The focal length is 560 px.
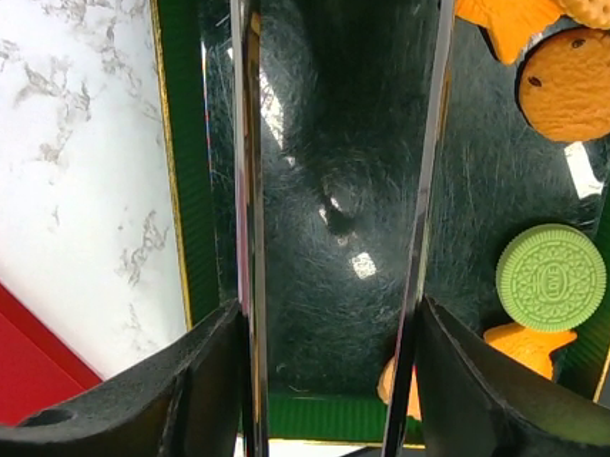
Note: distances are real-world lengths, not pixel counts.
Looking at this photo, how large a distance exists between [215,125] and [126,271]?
0.084 metres

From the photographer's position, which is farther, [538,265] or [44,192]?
[44,192]

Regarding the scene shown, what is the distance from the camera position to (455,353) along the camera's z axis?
102mm

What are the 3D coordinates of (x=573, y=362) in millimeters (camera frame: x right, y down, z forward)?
(124, 62, 249)

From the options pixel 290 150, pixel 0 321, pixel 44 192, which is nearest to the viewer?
pixel 290 150

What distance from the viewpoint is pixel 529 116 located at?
0.673 feet

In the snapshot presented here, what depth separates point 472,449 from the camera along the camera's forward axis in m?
0.084

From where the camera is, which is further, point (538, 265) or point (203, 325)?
point (538, 265)

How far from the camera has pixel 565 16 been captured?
0.194 metres

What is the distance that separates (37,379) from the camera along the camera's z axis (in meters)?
0.285

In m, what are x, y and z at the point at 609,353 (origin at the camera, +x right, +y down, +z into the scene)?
(0.129, 0.053, 0.228)

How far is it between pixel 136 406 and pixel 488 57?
0.176m

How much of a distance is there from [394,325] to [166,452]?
18.8 cm

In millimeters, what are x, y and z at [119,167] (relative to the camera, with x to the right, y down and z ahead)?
(-77, -25, 237)

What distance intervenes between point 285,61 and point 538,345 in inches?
6.29

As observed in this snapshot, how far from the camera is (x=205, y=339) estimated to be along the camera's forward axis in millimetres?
113

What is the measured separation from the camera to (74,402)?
0.085m

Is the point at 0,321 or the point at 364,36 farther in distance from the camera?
the point at 0,321

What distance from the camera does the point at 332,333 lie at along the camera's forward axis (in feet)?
0.852

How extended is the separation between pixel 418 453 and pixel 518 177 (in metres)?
0.157

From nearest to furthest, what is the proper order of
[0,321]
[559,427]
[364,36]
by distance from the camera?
1. [559,427]
2. [364,36]
3. [0,321]

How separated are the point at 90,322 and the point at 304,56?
162 millimetres

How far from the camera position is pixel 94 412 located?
0.078 meters
